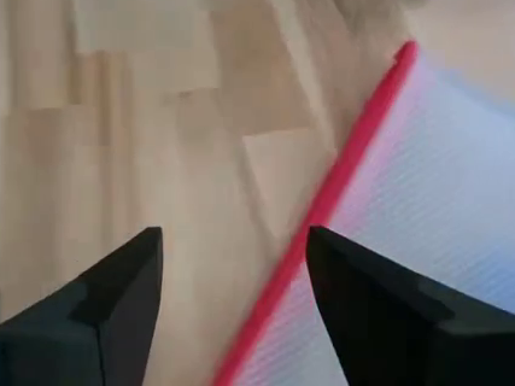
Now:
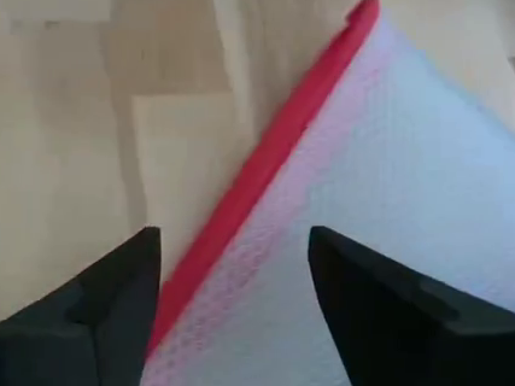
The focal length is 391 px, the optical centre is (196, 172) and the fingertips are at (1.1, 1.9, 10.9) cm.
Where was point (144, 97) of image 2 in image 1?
[251, 136]
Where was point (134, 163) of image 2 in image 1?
[250, 183]
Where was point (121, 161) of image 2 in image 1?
[241, 182]
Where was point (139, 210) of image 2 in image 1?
[257, 215]
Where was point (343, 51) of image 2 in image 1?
[392, 84]
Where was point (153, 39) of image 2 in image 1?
[252, 93]
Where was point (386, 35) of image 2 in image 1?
[427, 68]
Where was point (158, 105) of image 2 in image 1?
[262, 140]
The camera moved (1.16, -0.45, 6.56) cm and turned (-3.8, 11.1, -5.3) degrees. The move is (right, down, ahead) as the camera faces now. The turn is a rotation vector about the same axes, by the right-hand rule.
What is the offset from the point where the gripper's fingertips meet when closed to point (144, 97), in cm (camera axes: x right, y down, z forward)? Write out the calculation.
Match in image 1: (251, 136)
Lens distortion: small
Corrected for the turn = (251, 136) rotated by (3.8, -11.1, 5.3) degrees = (179, 112)
Parallax in x = 179 − 144 = 35 px
Pixels from centre = 179 − 196 = -17 px
Depth = (focal length × move right − pixels from centre × move ahead) ÷ parallax = (391 × 1.16 − (-17) × 6.56) ÷ 35 = (453.56 − (-111.52)) ÷ 35 = 565.08 ÷ 35 = 16.1 cm
Right of the camera = (x − centre x) × depth ÷ focal length = (144 − 196) × 16.1 ÷ 391 = -2.1 cm
Down from the camera = (y − centre y) × depth ÷ focal length = (97 − 172) × 16.1 ÷ 391 = -3.1 cm
Offset = (right, down, depth) − fingertips = (-2.1, -3.1, 16.1) − (1.1, 1.9, 10.9) = (-3.2, -5.0, 5.2) cm
Between the fingers? no
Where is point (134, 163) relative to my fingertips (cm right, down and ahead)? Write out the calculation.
Match in image 1: (250, 183)
Lens distortion: small
Corrected for the turn = (250, 183) rotated by (3.8, -11.1, 5.3) degrees = (174, 158)
Parallax in x = 174 − 134 = 40 px
Pixels from centre = 174 − 196 = -22 px
Depth = (focal length × move right − pixels from centre × move ahead) ÷ parallax = (391 × 1.16 − (-22) × 6.56) ÷ 40 = (453.56 − (-144.32)) ÷ 40 = 597.88 ÷ 40 = 14.9 cm
Right of the camera = (x − centre x) × depth ÷ focal length = (134 − 196) × 14.9 ÷ 391 = -2.4 cm
Down from the camera = (y − centre y) × depth ÷ focal length = (163 − 172) × 14.9 ÷ 391 = -0.3 cm
Offset = (right, down, depth) − fingertips = (-2.4, -0.3, 14.9) − (1.1, 1.9, 10.9) = (-3.5, -2.2, 4.0) cm
Between the fingers? no
